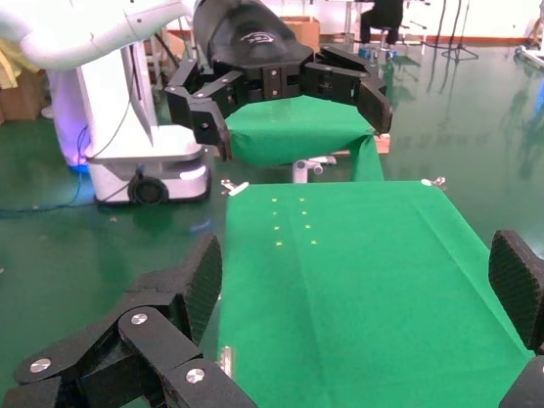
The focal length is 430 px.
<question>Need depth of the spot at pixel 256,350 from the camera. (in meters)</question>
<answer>0.658</answer>
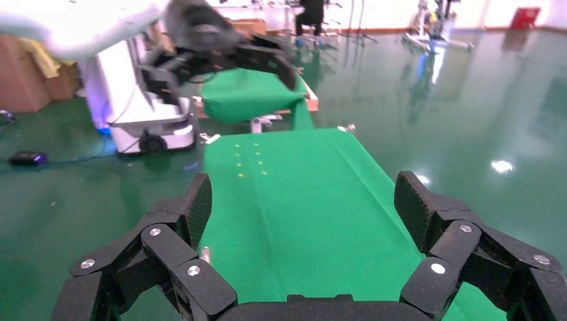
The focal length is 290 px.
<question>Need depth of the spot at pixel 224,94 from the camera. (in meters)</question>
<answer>1.402</answer>
